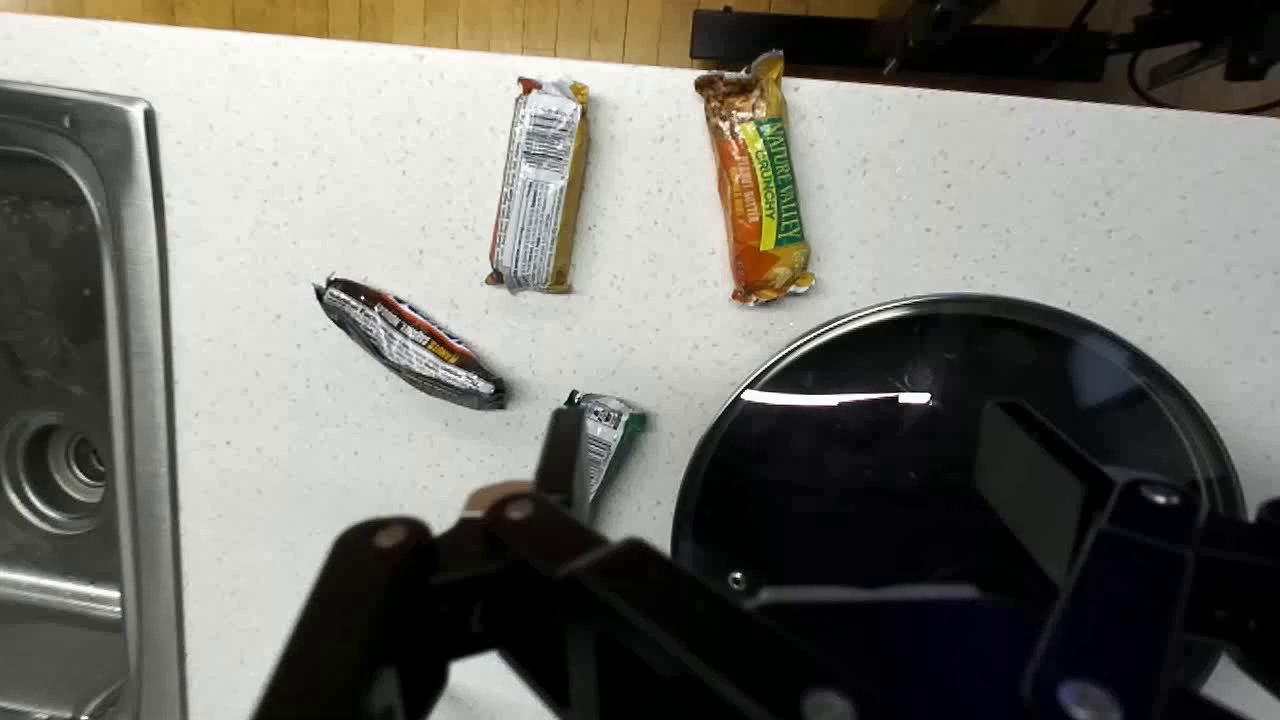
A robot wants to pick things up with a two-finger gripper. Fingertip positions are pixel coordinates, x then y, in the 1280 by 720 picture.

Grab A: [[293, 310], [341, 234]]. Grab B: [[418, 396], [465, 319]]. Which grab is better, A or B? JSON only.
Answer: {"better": "B", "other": "misses"}

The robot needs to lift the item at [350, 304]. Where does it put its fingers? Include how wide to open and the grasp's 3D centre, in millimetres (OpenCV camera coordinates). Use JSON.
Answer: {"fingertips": [[392, 392], [484, 315]], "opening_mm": 78, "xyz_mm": [-127, 2, 442]}

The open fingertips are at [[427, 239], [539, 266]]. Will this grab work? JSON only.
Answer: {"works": false, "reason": "finger_hits_object"}

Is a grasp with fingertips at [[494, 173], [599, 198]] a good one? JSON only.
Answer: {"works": true}

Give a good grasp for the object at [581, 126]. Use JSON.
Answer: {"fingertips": [[493, 179], [598, 200]]}

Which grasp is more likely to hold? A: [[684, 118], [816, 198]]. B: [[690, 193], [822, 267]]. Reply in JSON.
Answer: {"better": "A", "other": "blocked"}

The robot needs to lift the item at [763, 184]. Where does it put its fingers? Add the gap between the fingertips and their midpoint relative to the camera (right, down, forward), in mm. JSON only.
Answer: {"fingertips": [[699, 195], [812, 173]], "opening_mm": 62, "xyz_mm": [60, -92, 400]}

